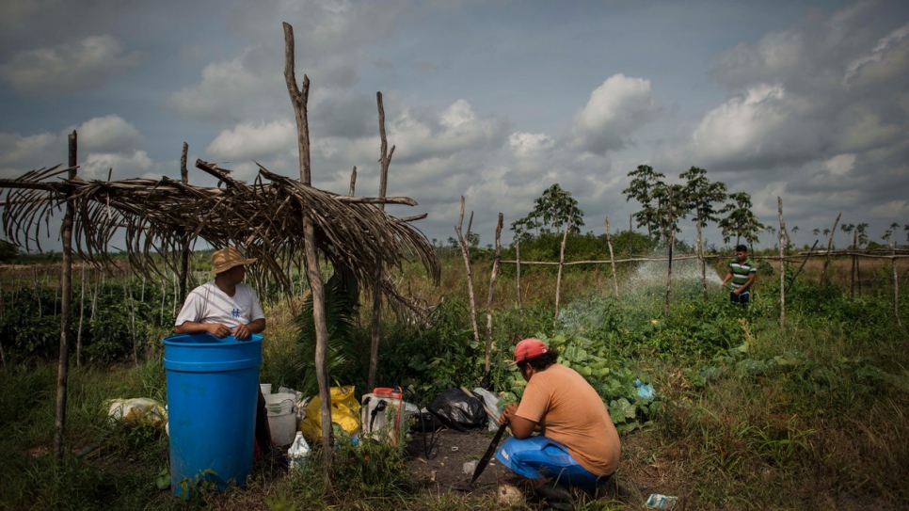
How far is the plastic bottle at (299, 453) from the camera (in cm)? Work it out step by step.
Opposite edges: (296, 431), (300, 469)
Real size ≈ 29.3 cm
Size in the image = √((300 − 296)² + (469 − 431)²) = 38 px
Focal length ≈ 540 px
Distance from the camera = focal length × real size ÷ size in the image = 540 × 29.3 ÷ 38 = 416.4 cm
